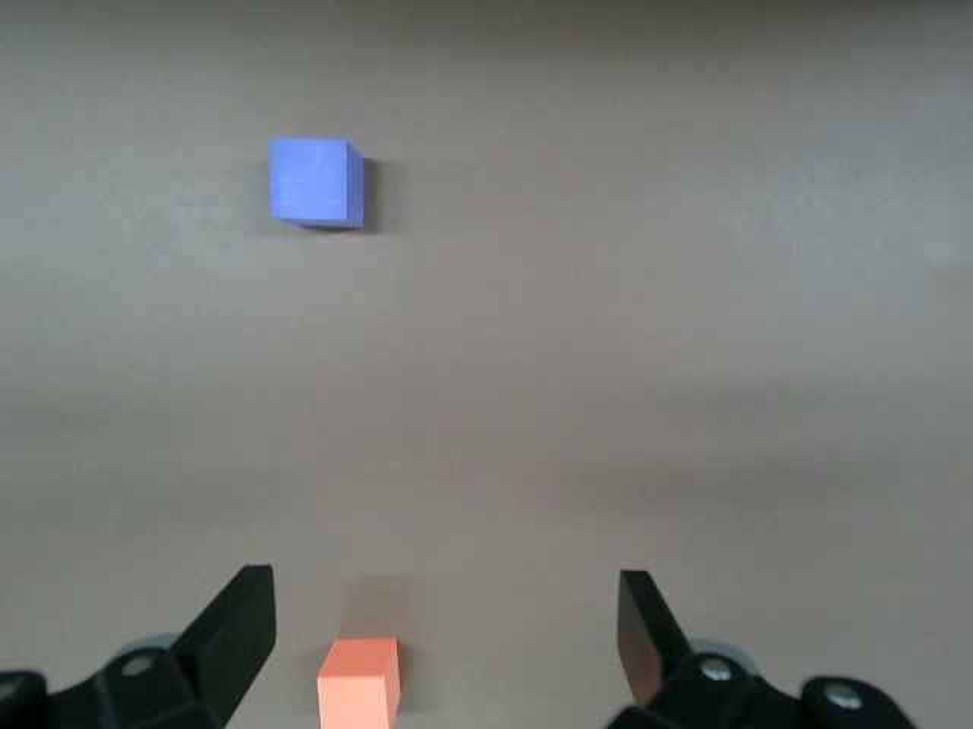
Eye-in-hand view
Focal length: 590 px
What forward distance along the gripper's axis separates the fingertips from the orange block? Answer: 331 millimetres
